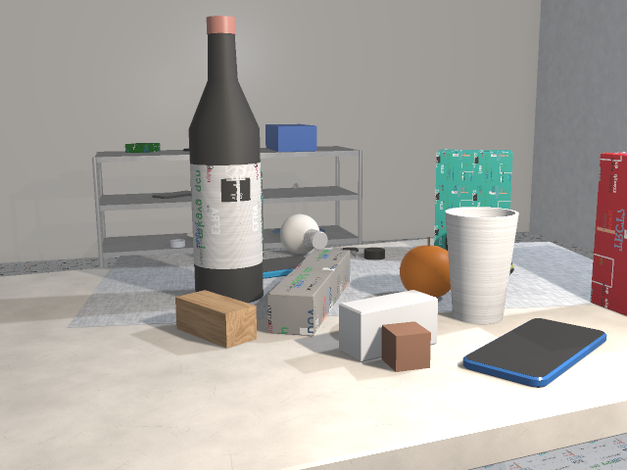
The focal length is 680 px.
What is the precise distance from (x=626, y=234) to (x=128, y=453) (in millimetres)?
513

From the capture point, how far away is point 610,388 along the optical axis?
51.3cm

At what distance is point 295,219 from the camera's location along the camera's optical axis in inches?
37.92

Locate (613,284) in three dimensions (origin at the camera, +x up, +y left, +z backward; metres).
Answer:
(-0.050, -0.306, -0.698)

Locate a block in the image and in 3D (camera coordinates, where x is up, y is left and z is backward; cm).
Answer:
[381,312], at (-6.5, -5.7, -57.1)

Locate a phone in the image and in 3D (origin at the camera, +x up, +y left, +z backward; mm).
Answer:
(535, 352), at (-97, -184, -566)

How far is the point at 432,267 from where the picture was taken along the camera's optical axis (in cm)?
72.4

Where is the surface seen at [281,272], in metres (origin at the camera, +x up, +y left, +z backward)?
(-0.047, 0.040, -0.854)

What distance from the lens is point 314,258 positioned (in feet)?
2.565

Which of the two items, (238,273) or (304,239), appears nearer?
(238,273)

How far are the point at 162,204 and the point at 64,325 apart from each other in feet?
4.935

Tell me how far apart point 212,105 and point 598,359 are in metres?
0.438

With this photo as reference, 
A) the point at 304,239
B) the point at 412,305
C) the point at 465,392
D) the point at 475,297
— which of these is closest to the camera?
the point at 465,392

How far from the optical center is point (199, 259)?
2.418ft

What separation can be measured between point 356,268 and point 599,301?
30.1cm

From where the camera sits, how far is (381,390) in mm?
513

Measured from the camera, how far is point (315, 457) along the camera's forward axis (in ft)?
1.363

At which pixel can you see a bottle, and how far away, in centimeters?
(225,177), 70.8 centimeters

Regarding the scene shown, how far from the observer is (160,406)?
48.8cm

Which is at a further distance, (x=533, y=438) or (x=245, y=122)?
(x=245, y=122)
